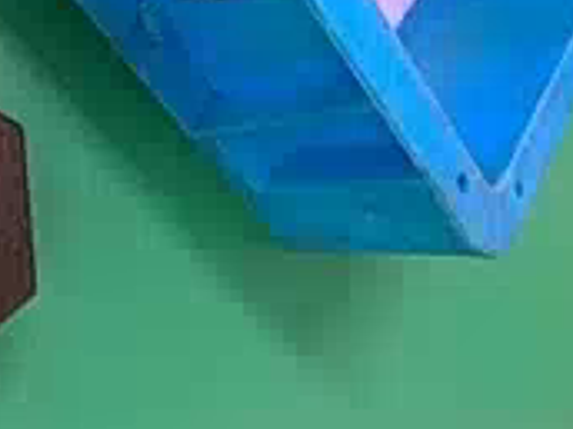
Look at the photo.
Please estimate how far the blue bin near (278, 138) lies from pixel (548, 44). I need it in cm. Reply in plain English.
11.7 centimetres
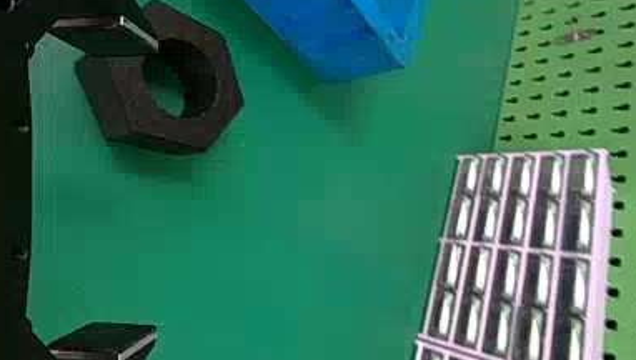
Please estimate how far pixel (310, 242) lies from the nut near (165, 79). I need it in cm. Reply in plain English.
21.1 centimetres
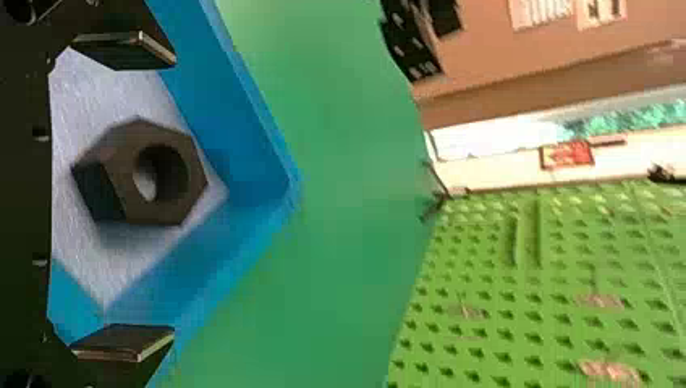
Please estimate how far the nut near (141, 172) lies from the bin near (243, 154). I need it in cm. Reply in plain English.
9.8 centimetres
